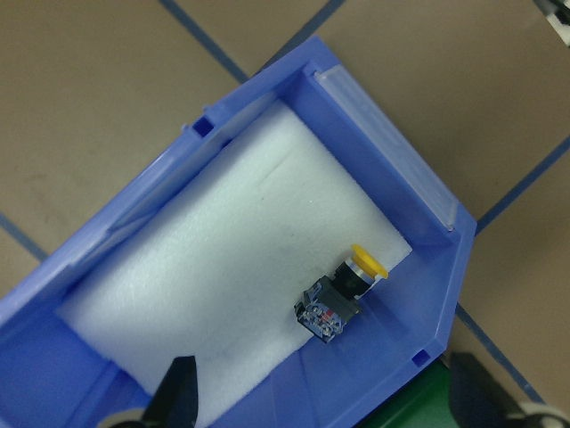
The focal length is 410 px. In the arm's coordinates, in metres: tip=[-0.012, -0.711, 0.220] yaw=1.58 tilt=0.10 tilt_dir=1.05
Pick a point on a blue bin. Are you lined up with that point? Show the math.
Blue bin: at (58, 383)
Going straight down, the gripper lands at: (283, 248)
Offset right in the picture ~ -0.165 m
Offset up in the picture ~ -0.078 m
Picture right, in the arm's axes = (cos(yaw), sin(yaw)) = (cos(1.58), sin(1.58)) = (-0.009, 1.000)
Picture up, in the arm's axes = (-sin(yaw), cos(yaw)) = (-1.000, -0.009)
Move = offset right * picture right + offset up * picture up = -0.165 * (-0.009, 1.000) + (-0.078) * (-1.000, -0.009) = (0.079, -0.164) m
Goal = tip + move = (-0.012, -0.711) + (0.079, -0.164) = (0.067, -0.875) m
Length of the move = sqrt(0.079**2 + (-0.164)**2) = 0.182 m
Lined up (within 0.02 m)? 0.182 >= 0.02, so no
